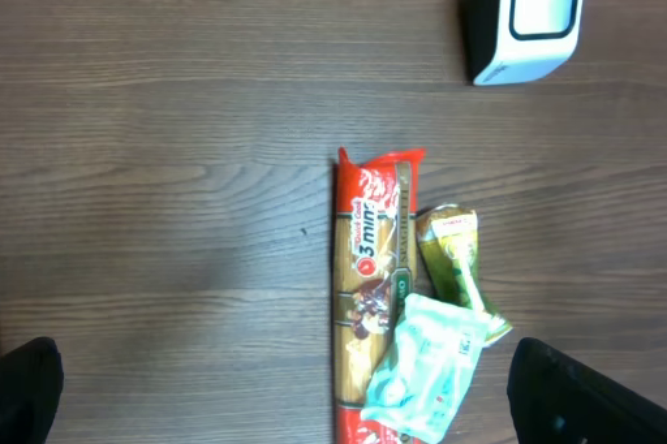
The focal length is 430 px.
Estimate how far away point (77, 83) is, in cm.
41.5
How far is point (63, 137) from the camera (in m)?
0.41
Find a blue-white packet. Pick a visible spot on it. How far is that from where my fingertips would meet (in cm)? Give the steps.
Where the fingertips would meet: pixel (271, 361), depth ~ 9.5 cm
Blue-white packet: pixel (421, 379), depth ~ 37.8 cm
Forward = object depth - fingertip depth = 37.8 - 9.5 = 28.3 cm
Right of the fingertips ~ 13.1 cm
Down from the fingertips ~ 11.7 cm
Distance = sqrt(forward**2 + right**2 + down**2) = sqrt(28.3**2 + 13.1**2 + 11.7**2) = 33.3 cm
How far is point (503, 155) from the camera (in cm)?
46.9
